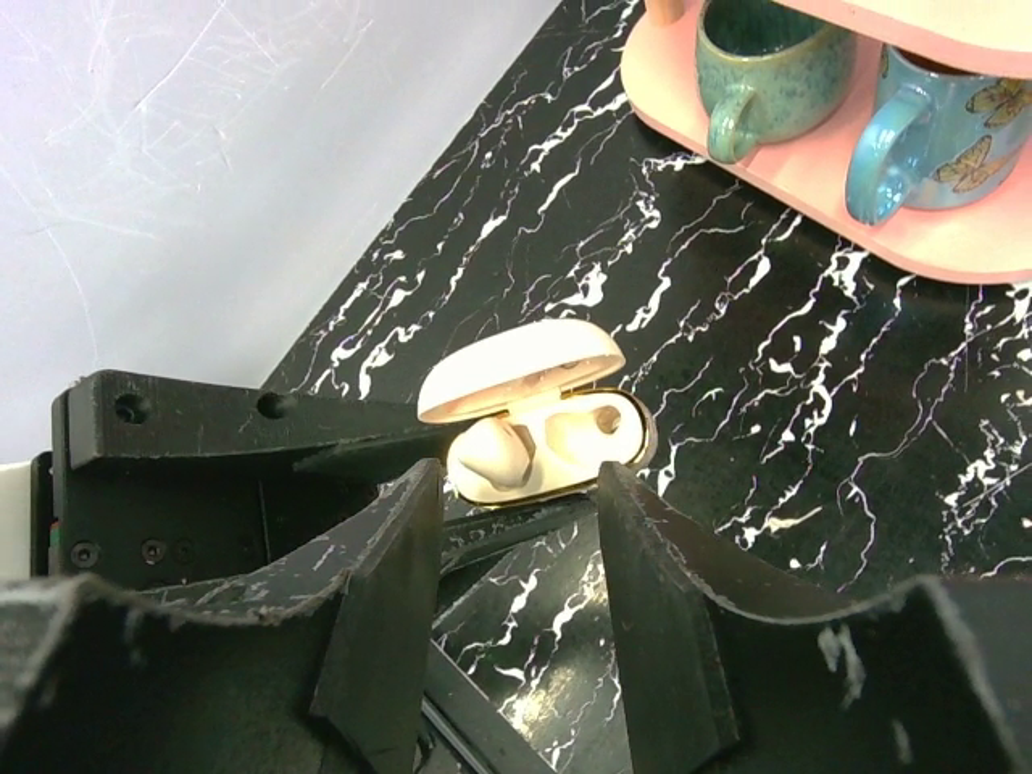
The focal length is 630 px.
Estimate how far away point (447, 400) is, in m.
0.155
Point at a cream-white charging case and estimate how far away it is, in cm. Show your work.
Position in the image: (513, 379)
Endpoints: (506, 333), (562, 492)
Size in pixels = sqrt((562 - 506)^2 + (492 - 333)^2) = 169 px
Real size ≈ 4.1 cm
Distance = focal length * real size / size in pixels = 630 * 4.1 / 169 = 15.3 cm
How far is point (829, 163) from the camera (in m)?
0.443
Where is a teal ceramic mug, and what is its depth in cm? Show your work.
Position in the image: (771, 63)
Endpoints: (699, 82), (848, 82)
Size in pixels = 848 - 699 = 149 px
Real size ≈ 9.7 cm
Distance = focal length * real size / size in pixels = 630 * 9.7 / 149 = 41.0 cm
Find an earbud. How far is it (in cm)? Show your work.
Position in the image: (492, 447)
Endpoints: (466, 430), (527, 472)
Size in pixels = sqrt((527 - 466)^2 + (472 - 430)^2) = 74 px
Real size ≈ 1.9 cm
Distance = focal length * real size / size in pixels = 630 * 1.9 / 74 = 16.2 cm
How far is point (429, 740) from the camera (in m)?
0.438
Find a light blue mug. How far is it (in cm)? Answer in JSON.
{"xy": [940, 144], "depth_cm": 34.7}
